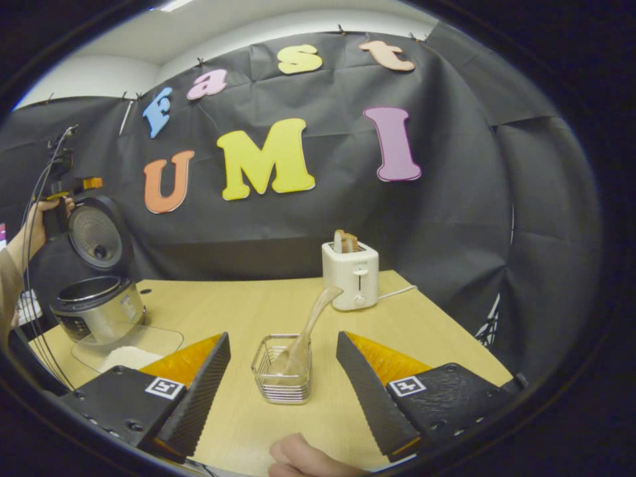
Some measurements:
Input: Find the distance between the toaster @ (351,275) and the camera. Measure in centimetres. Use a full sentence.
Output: From where the picture was taken, the toaster @ (351,275) is about 50.4 cm away.
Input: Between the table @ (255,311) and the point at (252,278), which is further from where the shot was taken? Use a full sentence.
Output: Of the point at (252,278) and the table @ (255,311), the more distant from the viewpoint is the point at (252,278).
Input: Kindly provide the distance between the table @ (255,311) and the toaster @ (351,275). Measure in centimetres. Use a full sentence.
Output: The direct distance between the table @ (255,311) and the toaster @ (351,275) works out to 28.5 cm.
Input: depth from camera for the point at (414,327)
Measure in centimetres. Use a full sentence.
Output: In camera coordinates, the point at (414,327) has a depth of 41.0 cm.
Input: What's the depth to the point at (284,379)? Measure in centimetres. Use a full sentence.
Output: Measured from the camera, the point at (284,379) is 21.5 cm away.
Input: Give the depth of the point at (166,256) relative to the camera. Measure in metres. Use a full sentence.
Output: From the viewpoint of this photo, the point at (166,256) is 0.796 m away.
